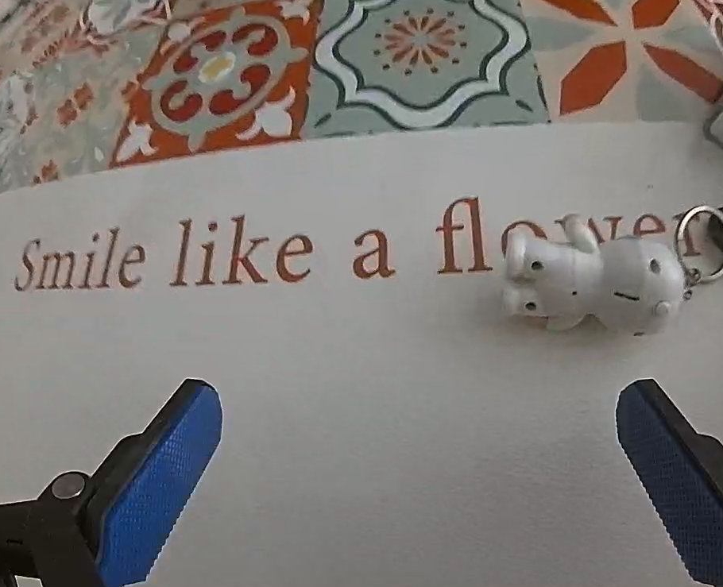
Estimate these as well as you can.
the surface at (495, 394) depth	5 in.
the surface at (373, 537) depth	5 in.
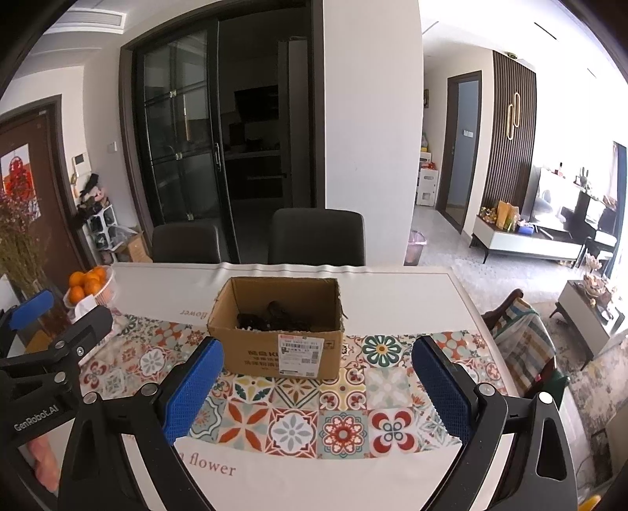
the surface at (280, 217) depth	37 in.
the surface at (251, 239) depth	99 in.
